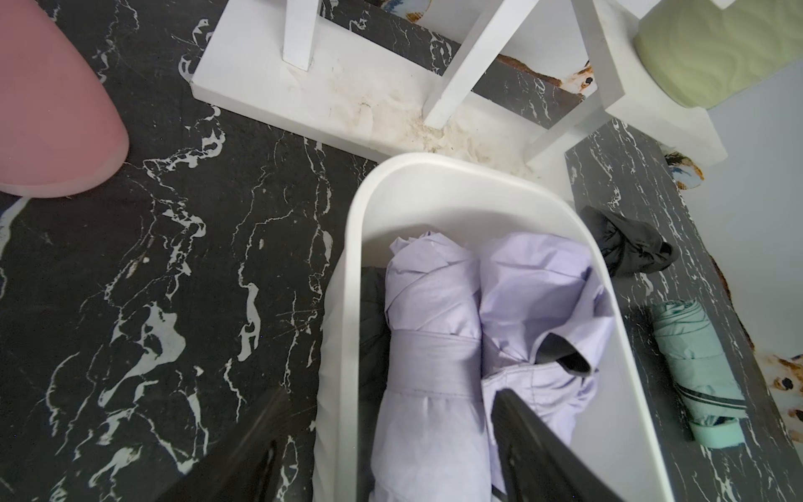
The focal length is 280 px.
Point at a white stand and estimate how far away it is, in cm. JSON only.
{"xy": [500, 19], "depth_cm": 22.6}
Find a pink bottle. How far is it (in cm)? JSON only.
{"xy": [62, 129], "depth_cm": 15.6}
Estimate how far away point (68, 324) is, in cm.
16.8
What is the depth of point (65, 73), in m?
0.148
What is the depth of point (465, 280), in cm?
15.7
